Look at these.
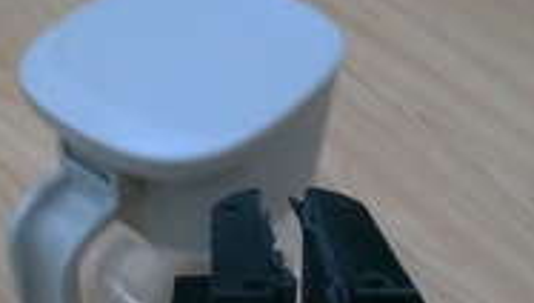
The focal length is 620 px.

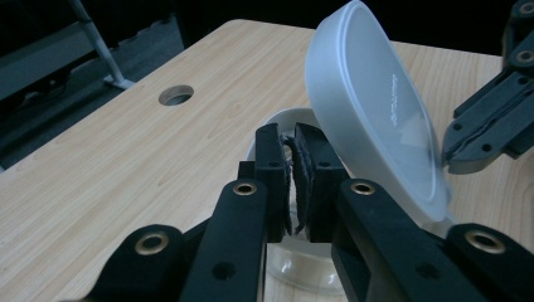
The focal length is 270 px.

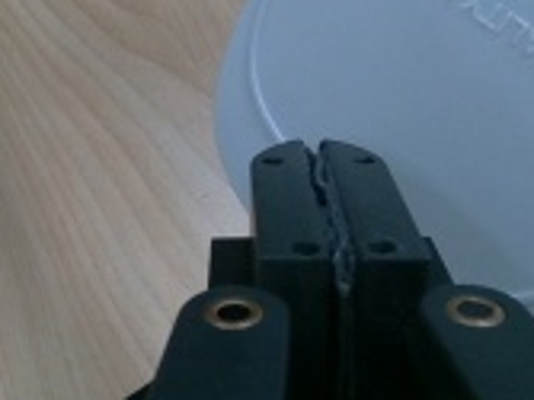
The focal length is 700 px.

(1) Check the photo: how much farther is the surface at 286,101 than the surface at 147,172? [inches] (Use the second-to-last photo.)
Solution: 2.4
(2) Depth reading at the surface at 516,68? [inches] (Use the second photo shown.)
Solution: 4.3
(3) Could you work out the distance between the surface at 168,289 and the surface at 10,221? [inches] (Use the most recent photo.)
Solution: 2.3
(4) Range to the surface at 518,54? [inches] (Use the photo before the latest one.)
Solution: 4.3
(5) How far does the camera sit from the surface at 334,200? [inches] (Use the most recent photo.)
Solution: 3.7
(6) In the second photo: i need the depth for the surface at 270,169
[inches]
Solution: 3.3
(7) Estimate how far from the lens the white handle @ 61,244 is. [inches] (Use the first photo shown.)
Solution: 6.3
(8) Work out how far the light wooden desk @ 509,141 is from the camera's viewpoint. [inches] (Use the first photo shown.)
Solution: 13.2
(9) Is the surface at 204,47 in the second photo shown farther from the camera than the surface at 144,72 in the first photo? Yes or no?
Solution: Yes
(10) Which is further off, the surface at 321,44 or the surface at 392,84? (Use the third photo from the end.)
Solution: surface at 392,84
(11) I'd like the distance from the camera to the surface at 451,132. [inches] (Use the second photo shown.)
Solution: 4.4
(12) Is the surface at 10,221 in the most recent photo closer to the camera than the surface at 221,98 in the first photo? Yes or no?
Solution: No
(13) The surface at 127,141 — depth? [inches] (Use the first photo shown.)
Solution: 5.8
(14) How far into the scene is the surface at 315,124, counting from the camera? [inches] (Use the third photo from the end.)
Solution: 6.9
